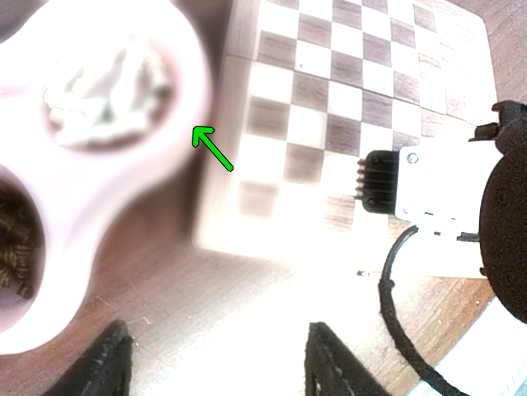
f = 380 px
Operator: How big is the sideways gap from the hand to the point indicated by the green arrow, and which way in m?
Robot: 0.016 metres left.
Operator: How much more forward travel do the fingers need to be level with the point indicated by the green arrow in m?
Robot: 0.178 metres forward.
